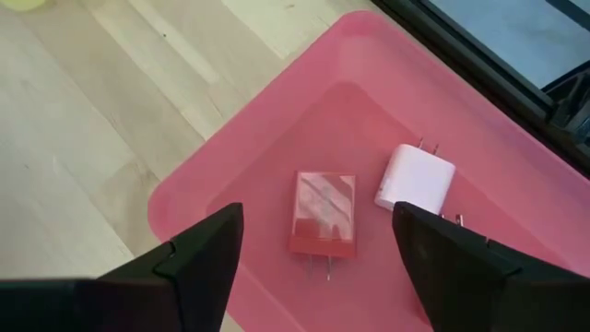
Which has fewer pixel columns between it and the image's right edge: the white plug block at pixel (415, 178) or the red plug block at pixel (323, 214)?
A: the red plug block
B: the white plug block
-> B
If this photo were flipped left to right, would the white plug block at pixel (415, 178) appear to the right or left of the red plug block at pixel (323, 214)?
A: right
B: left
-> B
